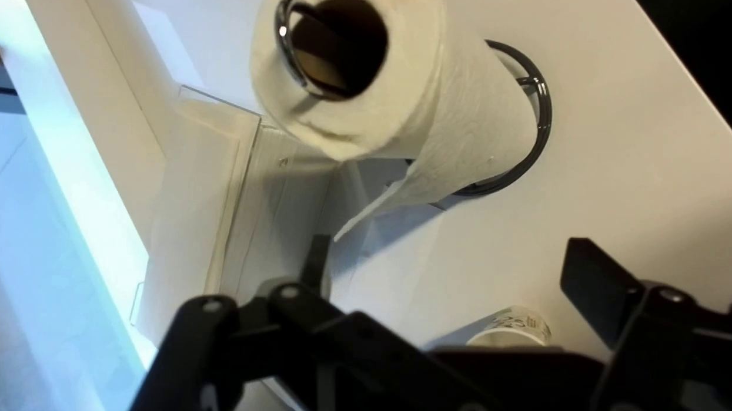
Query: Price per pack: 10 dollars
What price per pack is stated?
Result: The stated price is 10 dollars per pack.
Query: Measure how far the point at (92, 260) and the outer paper towel at (392, 195) are from each other.
Result: Looks like 682 millimeters.
Query: What depth does the camera see the point at (92, 260) at?
Result: Close to 696 millimeters.
Query: Guess how far the outer paper towel at (392, 195) is from the lens.
Result: Depth: 195 millimeters.
Query: Which is nearer to us in this shot, the point at (704, 157) or the point at (503, 295)?
Result: The point at (704, 157) is closer to the camera.
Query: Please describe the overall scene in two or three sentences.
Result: A roll of white paper towels stands on a dark wire holder on a pale surface, with a loose sheet hanging from the roll. A small white cup with dark printing is partly hidden behind the black gripper at the bottom of the view. Pale, flat-sided objects and a bright bluish area appear on the left.
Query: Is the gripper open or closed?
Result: The gripper is open.
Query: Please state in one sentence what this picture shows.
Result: The picture shows a roll of white paper towels on a dark wire holder, standing on a pale surface with a small cup nearby and black gripper fingers in the foreground.
